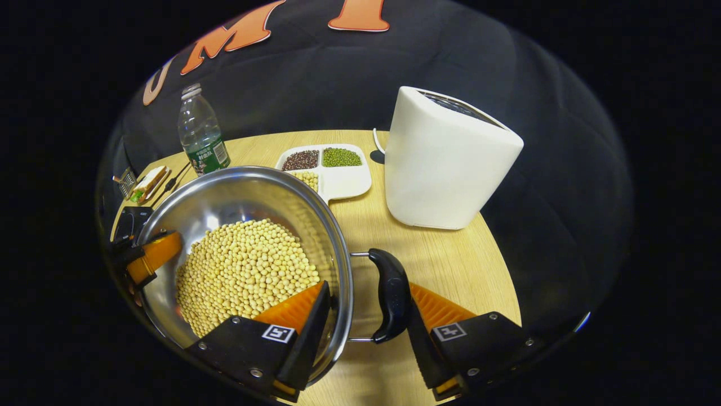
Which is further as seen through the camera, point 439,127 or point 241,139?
point 241,139

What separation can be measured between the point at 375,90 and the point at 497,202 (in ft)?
1.906

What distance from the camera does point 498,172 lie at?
13.5cm

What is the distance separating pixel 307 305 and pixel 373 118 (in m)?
0.506

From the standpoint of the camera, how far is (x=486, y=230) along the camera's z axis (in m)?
0.217

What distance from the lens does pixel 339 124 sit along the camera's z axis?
1.510ft

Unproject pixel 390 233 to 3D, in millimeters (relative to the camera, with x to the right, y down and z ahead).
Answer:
(33, 35, 206)

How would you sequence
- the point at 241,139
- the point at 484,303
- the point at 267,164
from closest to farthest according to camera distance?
the point at 484,303 < the point at 267,164 < the point at 241,139

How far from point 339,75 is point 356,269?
1.576 feet

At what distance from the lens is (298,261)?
160mm

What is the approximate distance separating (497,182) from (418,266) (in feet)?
0.431

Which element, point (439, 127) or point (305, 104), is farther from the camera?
point (305, 104)

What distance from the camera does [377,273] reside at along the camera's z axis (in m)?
0.170

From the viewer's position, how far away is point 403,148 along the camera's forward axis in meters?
0.169

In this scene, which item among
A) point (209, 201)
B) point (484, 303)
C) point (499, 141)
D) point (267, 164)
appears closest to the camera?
point (499, 141)

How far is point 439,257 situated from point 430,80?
493 mm

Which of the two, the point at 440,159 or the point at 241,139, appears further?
the point at 241,139

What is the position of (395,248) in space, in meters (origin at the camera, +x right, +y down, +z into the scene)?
(0.038, 0.051, 0.192)

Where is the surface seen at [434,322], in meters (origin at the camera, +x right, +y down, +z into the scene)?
(0.039, 0.069, 0.072)

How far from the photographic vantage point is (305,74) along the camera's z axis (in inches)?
12.70

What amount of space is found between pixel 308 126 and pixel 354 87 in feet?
0.593

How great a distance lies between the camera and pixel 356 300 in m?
0.149

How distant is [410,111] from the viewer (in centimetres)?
14.9
